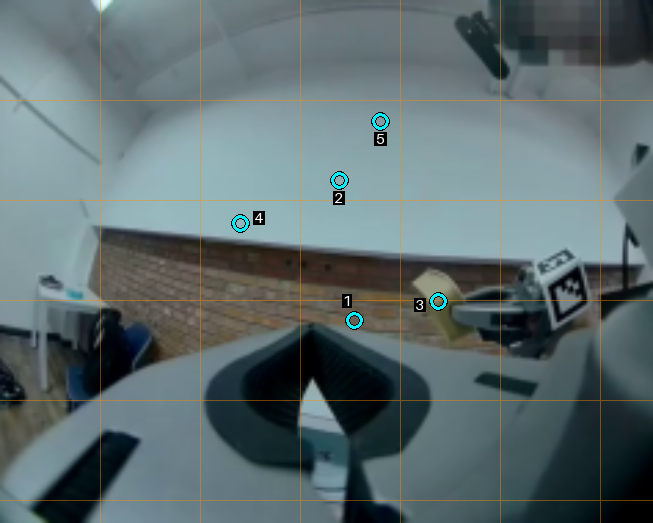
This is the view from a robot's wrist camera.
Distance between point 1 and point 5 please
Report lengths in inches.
42.3
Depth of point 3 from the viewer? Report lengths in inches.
10.7
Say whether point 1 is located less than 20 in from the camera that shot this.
no
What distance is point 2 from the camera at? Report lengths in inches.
32.6
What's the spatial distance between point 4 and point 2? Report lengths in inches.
20.5
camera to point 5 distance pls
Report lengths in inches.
35.2
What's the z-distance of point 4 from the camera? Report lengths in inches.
32.5
